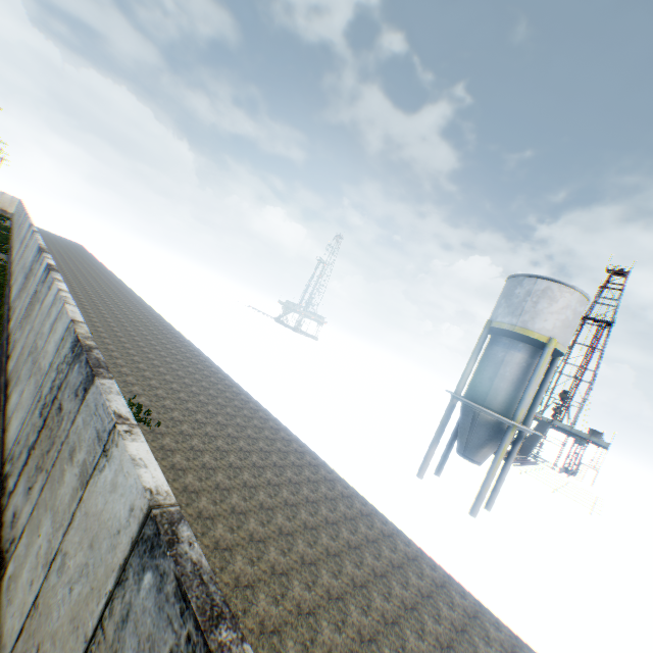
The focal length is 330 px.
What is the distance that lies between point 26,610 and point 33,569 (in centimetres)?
35

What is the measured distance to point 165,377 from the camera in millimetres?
16203

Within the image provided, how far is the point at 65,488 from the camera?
3637 mm

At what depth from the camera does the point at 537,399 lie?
1834 centimetres

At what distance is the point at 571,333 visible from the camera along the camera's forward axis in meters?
17.1

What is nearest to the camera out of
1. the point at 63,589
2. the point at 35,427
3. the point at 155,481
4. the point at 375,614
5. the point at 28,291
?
the point at 155,481

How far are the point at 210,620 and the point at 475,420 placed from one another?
18.5 meters

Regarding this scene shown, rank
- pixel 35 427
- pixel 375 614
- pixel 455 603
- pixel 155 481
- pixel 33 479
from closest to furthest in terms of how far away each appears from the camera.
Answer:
pixel 155 481 → pixel 33 479 → pixel 35 427 → pixel 375 614 → pixel 455 603

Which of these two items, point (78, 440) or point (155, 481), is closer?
point (155, 481)

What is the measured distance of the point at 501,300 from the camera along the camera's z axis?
1858cm

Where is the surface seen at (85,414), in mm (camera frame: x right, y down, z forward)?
(-2909, 1064, 3936)

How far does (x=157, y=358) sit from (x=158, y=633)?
18.5 meters

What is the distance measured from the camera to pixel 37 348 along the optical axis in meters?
7.12

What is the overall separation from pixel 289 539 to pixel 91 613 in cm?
715

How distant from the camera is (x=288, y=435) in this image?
52.3ft

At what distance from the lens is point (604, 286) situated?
58.4 m

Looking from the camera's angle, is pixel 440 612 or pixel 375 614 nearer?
pixel 375 614

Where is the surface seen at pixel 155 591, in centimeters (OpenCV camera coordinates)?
(-111, 171, 211)

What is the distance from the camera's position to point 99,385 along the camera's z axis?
154 inches

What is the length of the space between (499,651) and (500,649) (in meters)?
0.12

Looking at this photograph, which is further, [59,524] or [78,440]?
[78,440]

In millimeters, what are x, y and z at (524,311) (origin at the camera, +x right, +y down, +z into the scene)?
(10409, -776, 17125)

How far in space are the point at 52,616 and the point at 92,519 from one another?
0.89 meters
